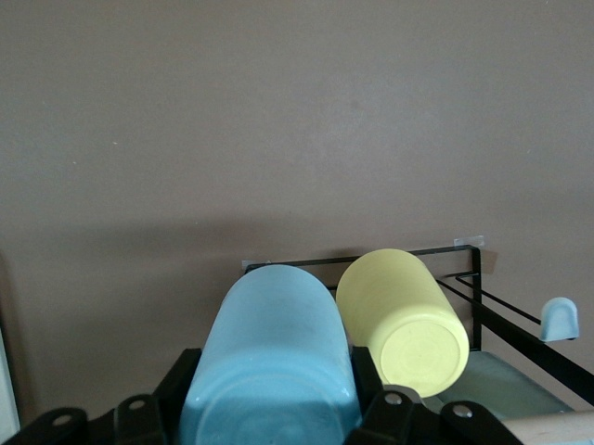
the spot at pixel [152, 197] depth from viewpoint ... 33.4 centimeters
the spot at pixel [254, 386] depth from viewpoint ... 10.9 centimeters
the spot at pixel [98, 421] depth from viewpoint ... 11.2 centimeters
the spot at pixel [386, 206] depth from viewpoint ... 35.0 centimeters
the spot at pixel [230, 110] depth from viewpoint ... 32.8 centimeters
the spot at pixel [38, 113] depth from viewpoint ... 31.8 centimeters
